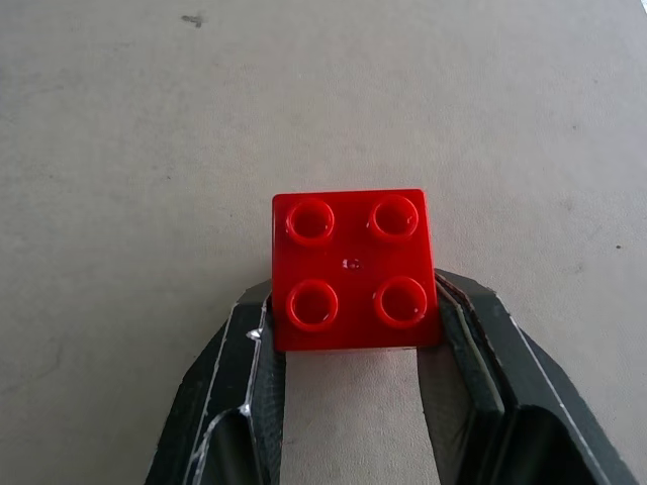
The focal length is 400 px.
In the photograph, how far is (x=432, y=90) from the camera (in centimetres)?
14.2

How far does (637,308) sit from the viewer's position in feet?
0.38

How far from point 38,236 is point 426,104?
5.24 inches

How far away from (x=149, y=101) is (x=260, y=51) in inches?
1.73

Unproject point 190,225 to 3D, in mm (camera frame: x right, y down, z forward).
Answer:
(-39, -5, 121)

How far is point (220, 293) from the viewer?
0.11 metres

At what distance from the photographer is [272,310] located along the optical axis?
79mm

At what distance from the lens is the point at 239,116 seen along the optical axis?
0.444 ft

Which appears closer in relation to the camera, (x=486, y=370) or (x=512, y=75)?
(x=486, y=370)

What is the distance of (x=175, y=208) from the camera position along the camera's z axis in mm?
123

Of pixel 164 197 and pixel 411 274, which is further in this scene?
pixel 164 197

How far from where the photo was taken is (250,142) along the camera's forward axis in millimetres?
132

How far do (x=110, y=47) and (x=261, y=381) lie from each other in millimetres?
140

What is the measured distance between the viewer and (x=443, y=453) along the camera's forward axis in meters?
0.07

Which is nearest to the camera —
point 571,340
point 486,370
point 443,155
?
point 486,370

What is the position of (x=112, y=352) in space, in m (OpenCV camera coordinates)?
(-0.056, 0.030, 0.107)

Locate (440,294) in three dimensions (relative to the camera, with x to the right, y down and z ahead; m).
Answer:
(0.024, 0.010, 0.079)

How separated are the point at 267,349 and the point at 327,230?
2.5 centimetres

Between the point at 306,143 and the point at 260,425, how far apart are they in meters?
0.09

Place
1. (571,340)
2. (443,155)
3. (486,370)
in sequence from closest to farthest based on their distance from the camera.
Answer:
1. (486,370)
2. (571,340)
3. (443,155)

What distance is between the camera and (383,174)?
0.425 ft

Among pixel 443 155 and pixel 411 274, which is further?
pixel 443 155

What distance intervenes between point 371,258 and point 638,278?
0.10 m
